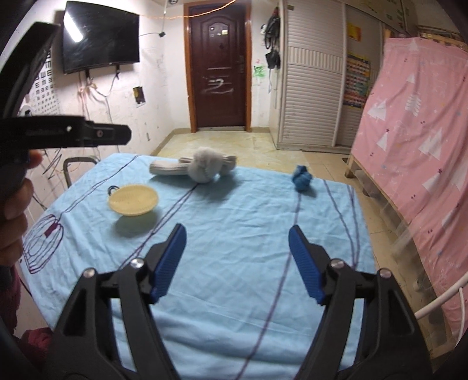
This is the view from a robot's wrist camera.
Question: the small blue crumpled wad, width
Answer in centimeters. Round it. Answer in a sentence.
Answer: The real-world width of the small blue crumpled wad is close to 3 cm.

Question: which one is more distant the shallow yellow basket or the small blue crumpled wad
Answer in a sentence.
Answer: Looking at the shallow yellow basket and the small blue crumpled wad, the one further back is the small blue crumpled wad.

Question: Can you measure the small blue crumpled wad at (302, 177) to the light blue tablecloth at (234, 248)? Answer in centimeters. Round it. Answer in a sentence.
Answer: Measured in 3D, the distance from the small blue crumpled wad to the light blue tablecloth is 15 cm.

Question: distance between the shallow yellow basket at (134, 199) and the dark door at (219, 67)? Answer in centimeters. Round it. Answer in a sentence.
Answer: The direct distance between the shallow yellow basket and the dark door works out to 251 cm.

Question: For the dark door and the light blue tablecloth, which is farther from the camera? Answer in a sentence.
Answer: For the dark door versus the light blue tablecloth, the deeper object is the dark door.

